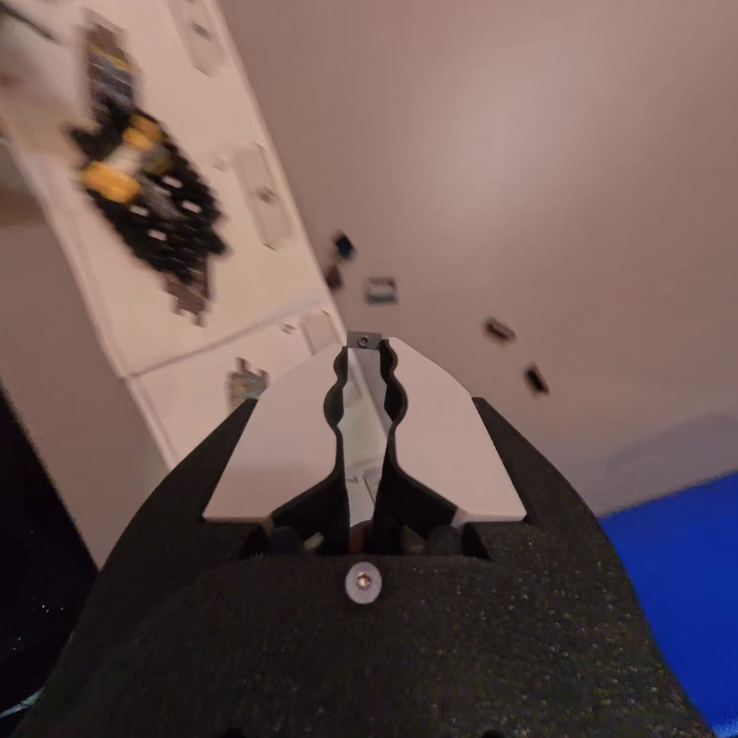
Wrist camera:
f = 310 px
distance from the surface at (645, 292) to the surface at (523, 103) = 4.8 in
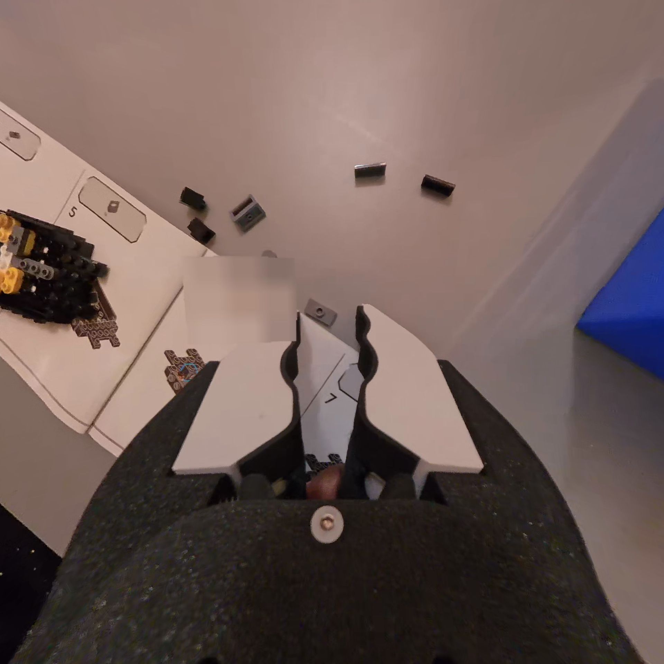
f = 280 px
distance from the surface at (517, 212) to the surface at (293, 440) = 6.0 in
